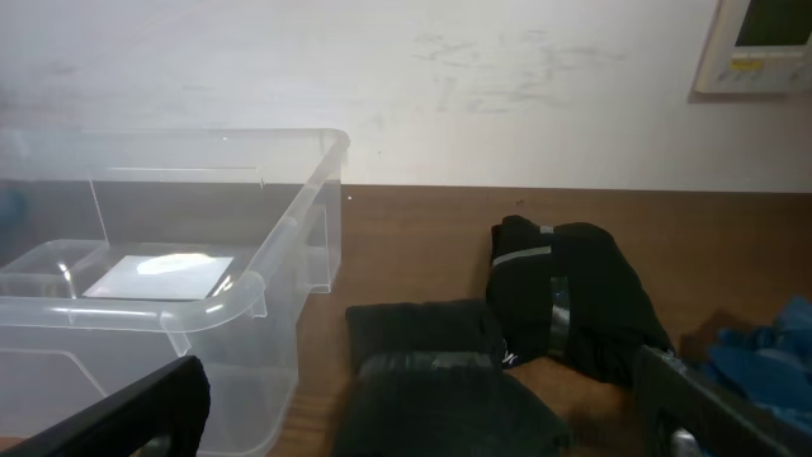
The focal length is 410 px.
What is the current distance between the fingertips and the black garment located at (x=613, y=325) (meters)? Just the number. -> 0.251
